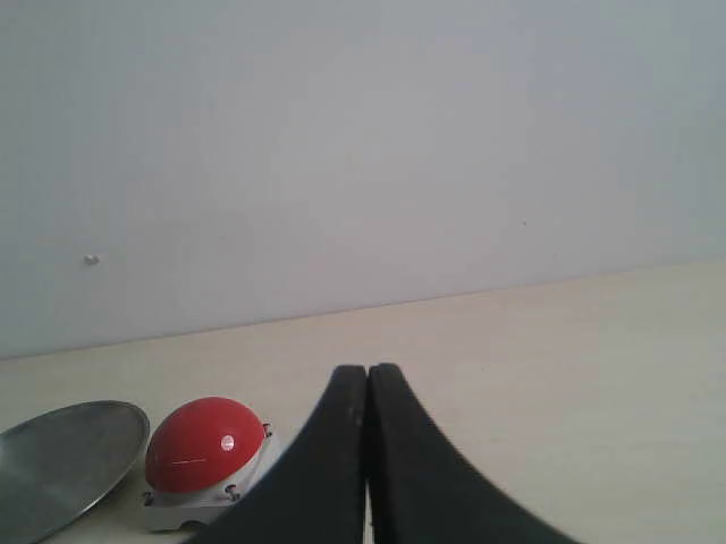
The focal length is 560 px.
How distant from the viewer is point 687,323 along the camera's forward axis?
532 millimetres

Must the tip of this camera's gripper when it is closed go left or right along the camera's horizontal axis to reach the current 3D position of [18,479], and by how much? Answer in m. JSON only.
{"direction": "left", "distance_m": 0.306}

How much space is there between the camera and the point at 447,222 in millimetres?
652

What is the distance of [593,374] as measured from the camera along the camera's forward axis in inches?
19.17

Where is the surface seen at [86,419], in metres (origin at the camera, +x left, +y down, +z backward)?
(0.273, 0.169, -0.562)

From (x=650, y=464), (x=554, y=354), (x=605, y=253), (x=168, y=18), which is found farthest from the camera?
(x=605, y=253)

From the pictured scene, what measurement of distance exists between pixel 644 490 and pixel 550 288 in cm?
31.1

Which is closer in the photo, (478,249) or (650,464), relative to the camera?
(650,464)

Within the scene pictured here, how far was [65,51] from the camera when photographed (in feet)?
1.980

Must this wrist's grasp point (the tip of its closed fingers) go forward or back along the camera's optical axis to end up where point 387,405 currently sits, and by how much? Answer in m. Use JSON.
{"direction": "back", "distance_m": 0.024}

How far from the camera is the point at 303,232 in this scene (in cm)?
66.6

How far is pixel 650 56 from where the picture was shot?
0.574 metres

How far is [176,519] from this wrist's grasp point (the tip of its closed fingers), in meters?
0.346

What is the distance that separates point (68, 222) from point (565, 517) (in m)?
0.615

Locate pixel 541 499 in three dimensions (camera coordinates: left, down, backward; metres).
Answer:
(-0.120, 0.165, -0.373)

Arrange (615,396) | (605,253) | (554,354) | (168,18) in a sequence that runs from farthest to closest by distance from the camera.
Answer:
1. (605,253)
2. (168,18)
3. (554,354)
4. (615,396)

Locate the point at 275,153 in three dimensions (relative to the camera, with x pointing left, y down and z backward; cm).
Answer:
(9.7, -11.0, -63.2)

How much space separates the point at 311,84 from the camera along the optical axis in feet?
1.967

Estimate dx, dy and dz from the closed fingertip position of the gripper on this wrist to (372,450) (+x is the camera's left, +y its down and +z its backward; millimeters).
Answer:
(-1, 2, 21)

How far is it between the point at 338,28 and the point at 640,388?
0.438 meters

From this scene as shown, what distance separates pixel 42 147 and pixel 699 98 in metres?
0.721

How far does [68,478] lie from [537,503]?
15.40 inches

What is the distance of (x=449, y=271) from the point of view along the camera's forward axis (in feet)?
2.214

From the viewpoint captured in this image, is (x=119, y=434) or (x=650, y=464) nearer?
(x=650, y=464)

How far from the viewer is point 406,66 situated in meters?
0.587

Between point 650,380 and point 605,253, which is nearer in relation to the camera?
point 650,380

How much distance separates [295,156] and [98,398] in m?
0.341
